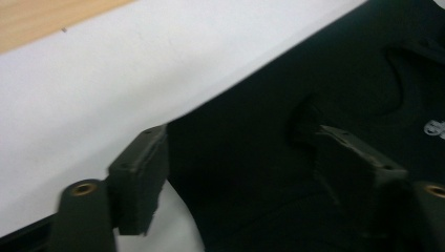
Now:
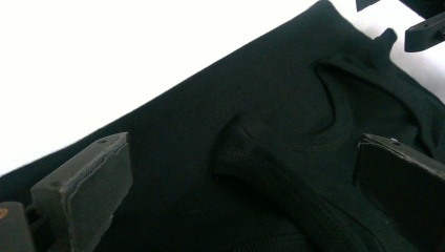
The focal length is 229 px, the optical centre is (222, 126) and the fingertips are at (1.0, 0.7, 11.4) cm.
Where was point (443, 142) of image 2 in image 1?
out of view
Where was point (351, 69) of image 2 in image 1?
[425, 53]
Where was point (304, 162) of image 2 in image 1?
[369, 138]
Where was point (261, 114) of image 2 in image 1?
[331, 96]
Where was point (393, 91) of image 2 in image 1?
out of view
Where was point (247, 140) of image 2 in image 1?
[319, 116]
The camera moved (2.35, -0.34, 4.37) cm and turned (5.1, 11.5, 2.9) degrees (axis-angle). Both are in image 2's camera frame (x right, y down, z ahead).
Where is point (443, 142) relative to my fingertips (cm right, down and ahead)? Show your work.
In image 1: out of view, so can't triangulate
Estimated depth ~ 21.4 cm
Right of the camera ~ 20.9 cm
Down from the camera ~ 1.5 cm
Offset = (right, down, depth) - fingertips = (20.9, 1.5, 21.4) - (1.0, 0.7, 11.4) = (19.9, 0.8, 10.0) cm
Would closing now pinch that exact spot? no
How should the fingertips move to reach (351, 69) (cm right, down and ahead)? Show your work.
In image 1: (425, 53)
Lens distortion: small
Corrected for the turn = (425, 53) rotated by (-5.1, -11.5, -2.9) degrees = (348, 76)
Shift in y = 76 - 69 = 7 px, too small to triangulate
Estimated depth ~ 23.1 cm
Right of the camera = (x - centre x) * depth / focal length = (351 - 222) * 23.1 / 229 = 13.0 cm
Down from the camera = (y - centre y) * depth / focal length = (69 - 126) * 23.1 / 229 = -5.7 cm
Offset = (right, down, depth) - fingertips = (13.0, -5.7, 23.1) - (1.0, 0.7, 11.4) = (12.0, -6.4, 11.7) cm
Would closing now pinch that exact spot? no
